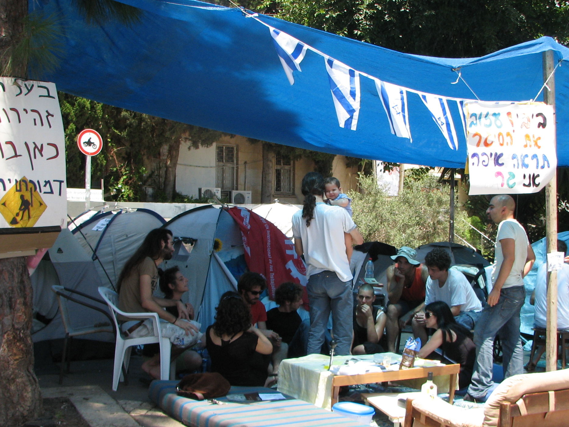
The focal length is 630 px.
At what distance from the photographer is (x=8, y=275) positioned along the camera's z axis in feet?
12.9

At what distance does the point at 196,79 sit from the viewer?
16.1ft

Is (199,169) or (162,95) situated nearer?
(162,95)

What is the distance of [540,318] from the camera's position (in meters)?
5.77

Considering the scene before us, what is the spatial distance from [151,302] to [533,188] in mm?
3045

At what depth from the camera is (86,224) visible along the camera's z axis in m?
7.64

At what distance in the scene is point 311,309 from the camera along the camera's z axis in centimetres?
522

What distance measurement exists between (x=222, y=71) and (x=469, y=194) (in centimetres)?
200

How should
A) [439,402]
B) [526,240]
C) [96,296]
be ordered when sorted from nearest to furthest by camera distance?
[439,402] → [526,240] → [96,296]

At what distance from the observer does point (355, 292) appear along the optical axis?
21.7ft

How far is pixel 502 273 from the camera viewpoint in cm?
452

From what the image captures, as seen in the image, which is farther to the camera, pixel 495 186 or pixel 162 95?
pixel 162 95

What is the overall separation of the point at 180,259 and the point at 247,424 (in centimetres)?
332

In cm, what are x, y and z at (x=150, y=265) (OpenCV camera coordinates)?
(-111, 43, 528)

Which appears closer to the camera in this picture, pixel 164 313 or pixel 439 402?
pixel 439 402

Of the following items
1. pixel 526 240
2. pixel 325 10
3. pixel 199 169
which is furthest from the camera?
pixel 199 169

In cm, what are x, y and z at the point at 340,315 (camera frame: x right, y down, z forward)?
(45, 82, 506)

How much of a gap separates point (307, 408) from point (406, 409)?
101 cm

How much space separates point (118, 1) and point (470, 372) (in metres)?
3.85

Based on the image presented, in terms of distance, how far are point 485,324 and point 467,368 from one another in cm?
63

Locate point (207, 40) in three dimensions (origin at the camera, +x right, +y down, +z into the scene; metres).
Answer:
(-0.52, -1.16, 4.32)

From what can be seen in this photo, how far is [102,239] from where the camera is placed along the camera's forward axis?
739 centimetres

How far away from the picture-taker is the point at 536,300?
19.0 ft
